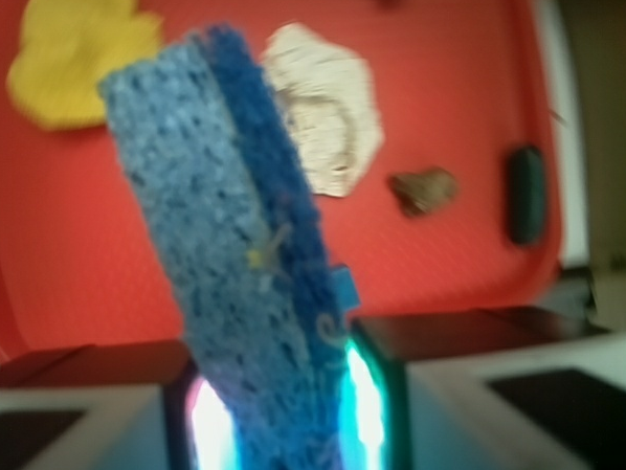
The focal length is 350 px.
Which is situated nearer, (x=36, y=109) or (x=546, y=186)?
(x=36, y=109)

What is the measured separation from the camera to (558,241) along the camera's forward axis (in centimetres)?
24.0

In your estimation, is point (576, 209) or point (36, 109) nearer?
point (36, 109)

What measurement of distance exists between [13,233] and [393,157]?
0.827 ft

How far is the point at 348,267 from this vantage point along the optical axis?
0.226m

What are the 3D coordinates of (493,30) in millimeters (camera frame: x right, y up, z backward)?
(123, 139, -232)

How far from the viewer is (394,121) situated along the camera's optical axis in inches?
8.93

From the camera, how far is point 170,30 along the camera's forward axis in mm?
203

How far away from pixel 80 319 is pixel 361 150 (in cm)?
21.1

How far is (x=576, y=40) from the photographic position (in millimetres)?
239

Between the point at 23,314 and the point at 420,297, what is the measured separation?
0.878 ft

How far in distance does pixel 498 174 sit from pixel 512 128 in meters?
0.033

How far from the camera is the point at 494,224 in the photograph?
0.243 metres

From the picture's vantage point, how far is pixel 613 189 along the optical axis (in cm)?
24.0

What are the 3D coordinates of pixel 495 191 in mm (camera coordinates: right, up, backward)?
(125, 30, -241)

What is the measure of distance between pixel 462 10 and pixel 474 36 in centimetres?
1.9

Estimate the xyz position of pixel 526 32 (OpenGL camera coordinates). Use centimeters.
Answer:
(14.3, 13.5, -22.6)

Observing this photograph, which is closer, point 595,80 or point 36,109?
point 36,109

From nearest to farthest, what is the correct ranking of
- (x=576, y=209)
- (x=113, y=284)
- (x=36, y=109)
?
(x=36, y=109) < (x=113, y=284) < (x=576, y=209)

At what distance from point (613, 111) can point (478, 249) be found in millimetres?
133

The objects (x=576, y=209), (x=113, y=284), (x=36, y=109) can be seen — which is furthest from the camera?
(x=576, y=209)

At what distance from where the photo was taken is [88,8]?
0.175 metres

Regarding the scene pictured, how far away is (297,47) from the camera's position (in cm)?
18.7
